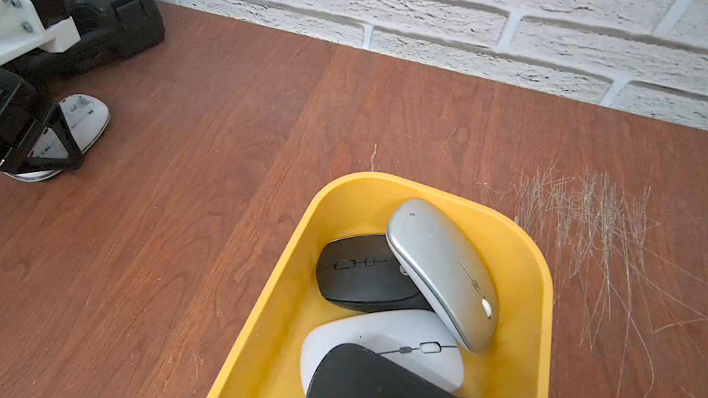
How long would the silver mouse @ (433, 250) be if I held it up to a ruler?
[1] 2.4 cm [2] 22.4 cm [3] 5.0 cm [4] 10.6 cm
[4]
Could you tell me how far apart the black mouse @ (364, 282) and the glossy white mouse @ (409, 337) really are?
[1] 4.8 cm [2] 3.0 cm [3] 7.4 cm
[1]
